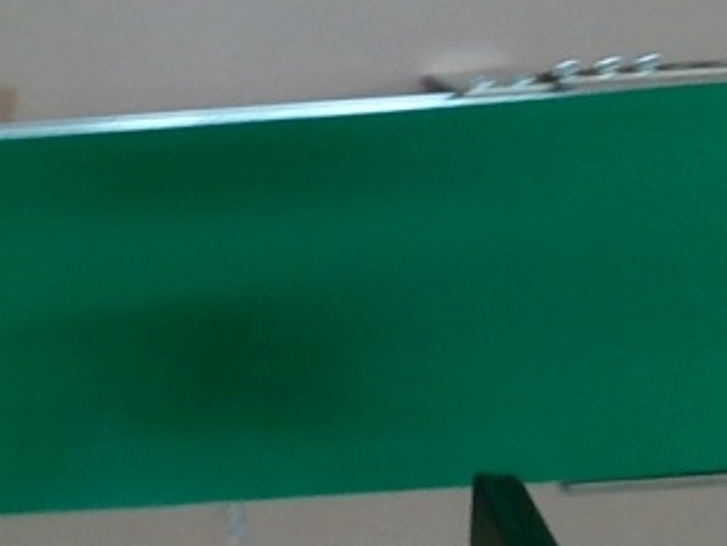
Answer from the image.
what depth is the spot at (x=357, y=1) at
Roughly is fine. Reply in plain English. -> The camera is separated from the spot at (x=357, y=1) by 384mm.
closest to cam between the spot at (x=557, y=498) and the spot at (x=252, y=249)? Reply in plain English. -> Looking at the spot at (x=557, y=498) and the spot at (x=252, y=249), what sits nearer the lens is the spot at (x=252, y=249).
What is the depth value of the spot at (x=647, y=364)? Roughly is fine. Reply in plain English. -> From the viewpoint of this photo, the spot at (x=647, y=364) is 371mm away.
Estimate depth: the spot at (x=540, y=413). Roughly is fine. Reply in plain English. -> The spot at (x=540, y=413) appears at a camera distance of 371mm.
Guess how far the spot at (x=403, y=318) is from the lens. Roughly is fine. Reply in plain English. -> The range from the camera to the spot at (x=403, y=318) is 355mm.
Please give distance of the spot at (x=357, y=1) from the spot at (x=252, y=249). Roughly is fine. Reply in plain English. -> A straight line from the spot at (x=357, y=1) to the spot at (x=252, y=249) would be 119mm long.
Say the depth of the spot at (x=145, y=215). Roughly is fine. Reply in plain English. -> In this image, the depth of the spot at (x=145, y=215) is roughly 334mm.
